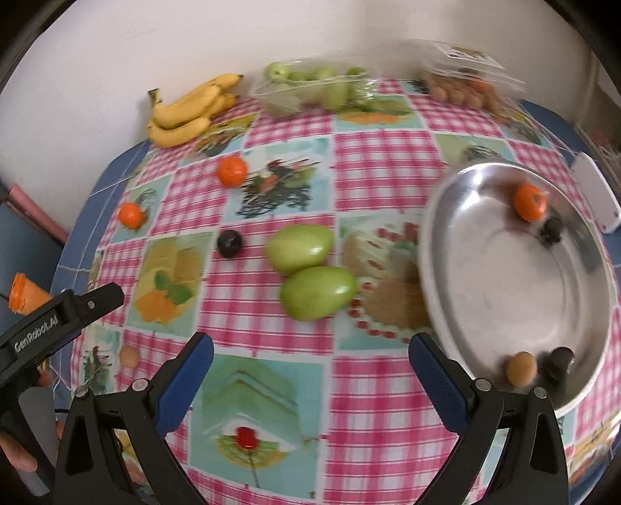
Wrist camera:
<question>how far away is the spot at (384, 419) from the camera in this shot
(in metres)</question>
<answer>0.14</answer>
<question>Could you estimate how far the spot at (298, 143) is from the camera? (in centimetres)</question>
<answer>27</answer>
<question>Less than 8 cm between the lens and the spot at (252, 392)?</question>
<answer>no</answer>
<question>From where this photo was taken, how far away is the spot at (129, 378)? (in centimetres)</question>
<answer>19</answer>
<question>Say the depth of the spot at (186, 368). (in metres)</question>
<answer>0.08</answer>
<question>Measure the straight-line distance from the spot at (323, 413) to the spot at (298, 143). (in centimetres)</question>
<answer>29</answer>
